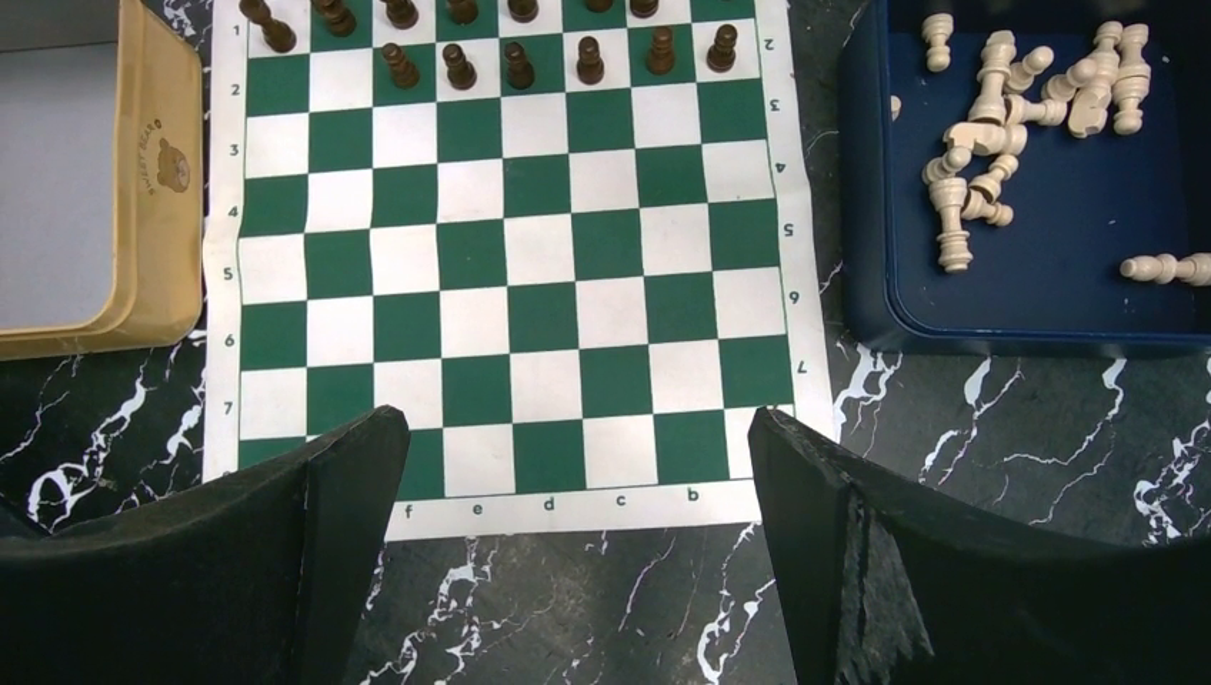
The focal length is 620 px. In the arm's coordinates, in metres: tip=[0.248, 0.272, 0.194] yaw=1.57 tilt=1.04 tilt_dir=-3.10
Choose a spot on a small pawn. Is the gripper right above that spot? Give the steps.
Small pawn: pixel (1036, 63)
Spot straight below the gripper: (608, 439)
Gap right in the image ≈ 0.226 m
Gap up in the image ≈ 0.191 m
Image right, in the arm's axes = (cos(yaw), sin(yaw)) = (cos(1.57), sin(1.57)) = (0.001, 1.000)
Image up, in the arm's axes = (-sin(yaw), cos(yaw)) = (-1.000, 0.001)
Move = gap right × image right + gap up × image up = 0.226 × (0.001, 1.000) + 0.191 × (-1.000, 0.001) = (-0.191, 0.226) m
Goal = tip + move = (0.248, 0.272) + (-0.191, 0.226) = (0.057, 0.498) m
Distance to move = √((-0.191)² + 0.226²) = 0.296 m
Lined up (within 0.02 m)? 0.296 ≥ 0.02, so no
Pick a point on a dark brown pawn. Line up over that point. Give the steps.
Dark brown pawn: pixel (460, 72)
Spot straight below the gripper: (608, 439)
Gap right in the image ≈ -0.079 m
Gap up in the image ≈ 0.200 m
Image right, in the arm's axes = (cos(yaw), sin(yaw)) = (cos(1.57), sin(1.57)) = (0.001, 1.000)
Image up, in the arm's axes = (-sin(yaw), cos(yaw)) = (-1.000, 0.001)
Move = gap right × image right + gap up × image up = -0.079 × (0.001, 1.000) + 0.200 × (-1.000, 0.001) = (-0.200, -0.079) m
Goal = tip + move = (0.248, 0.272) + (-0.200, -0.079) = (0.048, 0.193) m
Distance to move = √((-0.200)² + (-0.079)²) = 0.215 m
Lined up to begin with (within 0.02 m)? 0.215 ≥ 0.02, so no
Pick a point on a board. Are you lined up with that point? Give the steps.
Board: pixel (510, 263)
Spot straight below the gripper: (608, 439)
Gap right in the image ≈ -0.052 m
Gap up in the image ≈ 0.095 m
Image right, in the arm's axes = (cos(yaw), sin(yaw)) = (cos(1.57), sin(1.57)) = (0.001, 1.000)
Image up, in the arm's axes = (-sin(yaw), cos(yaw)) = (-1.000, 0.001)
Move = gap right × image right + gap up × image up = -0.052 × (0.001, 1.000) + 0.095 × (-1.000, 0.001) = (-0.095, -0.052) m
Goal = tip + move = (0.248, 0.272) + (-0.095, -0.052) = (0.153, 0.220) m
Distance to move = √((-0.095)² + (-0.052)²) = 0.108 m
Lined up (within 0.02 m)? 0.108 ≥ 0.02, so no
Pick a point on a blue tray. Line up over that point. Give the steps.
Blue tray: pixel (1103, 191)
Spot straight below the gripper: (608, 439)
Gap right in the image ≈ 0.270 m
Gap up in the image ≈ 0.130 m
Image right, in the arm's axes = (cos(yaw), sin(yaw)) = (cos(1.57), sin(1.57)) = (0.001, 1.000)
Image up, in the arm's axes = (-sin(yaw), cos(yaw)) = (-1.000, 0.001)
Move = gap right × image right + gap up × image up = 0.270 × (0.001, 1.000) + 0.130 × (-1.000, 0.001) = (-0.130, 0.270) m
Goal = tip + move = (0.248, 0.272) + (-0.130, 0.270) = (0.118, 0.542) m
Distance to move = √((-0.130)² + 0.270²) = 0.300 m
Lined up to begin with (within 0.02 m)? 0.300 ≥ 0.02, so no
